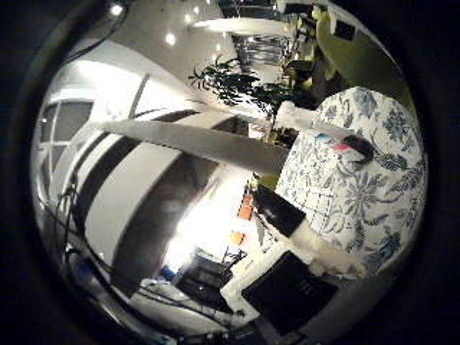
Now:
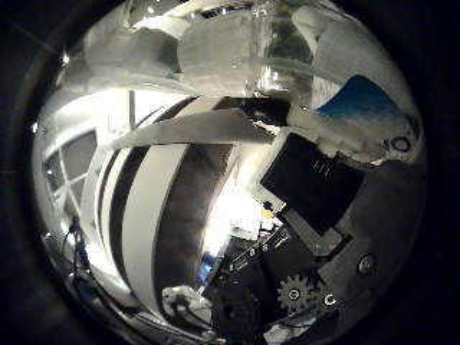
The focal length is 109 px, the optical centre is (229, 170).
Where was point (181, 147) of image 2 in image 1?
[173, 152]
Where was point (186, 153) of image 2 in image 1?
[176, 159]
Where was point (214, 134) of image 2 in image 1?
[209, 150]
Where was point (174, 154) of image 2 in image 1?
[164, 157]
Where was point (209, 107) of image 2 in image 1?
[209, 124]
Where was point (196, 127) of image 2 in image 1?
[194, 139]
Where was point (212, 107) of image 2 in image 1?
[211, 125]
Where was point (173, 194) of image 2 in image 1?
[152, 195]
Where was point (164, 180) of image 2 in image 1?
[148, 178]
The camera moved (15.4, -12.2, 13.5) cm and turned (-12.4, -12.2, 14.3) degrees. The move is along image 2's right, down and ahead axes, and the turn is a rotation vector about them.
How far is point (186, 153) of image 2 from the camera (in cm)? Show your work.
Match in image 1: (176, 159)
Lens distortion: small
Without the rotation = (176, 159) rotated by (12.4, 12.2, -14.3) degrees = (197, 147)
Shift in x = 197 - 186 = 11 px
Pixels from centre = 197 - 229 = -32 px
Depth = (focal length · move right - pixels from centre · move ahead) / shift = (109 · 15.4 - (-32) · 13.5) / 11 = (1678.6 - (-432)) / 11 = 2110.6 / 11 = 191.9 cm
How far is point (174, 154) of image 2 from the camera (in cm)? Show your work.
Match in image 1: (164, 157)
Lens distortion: too large to triangulate
Depth ≈ 196.1 cm
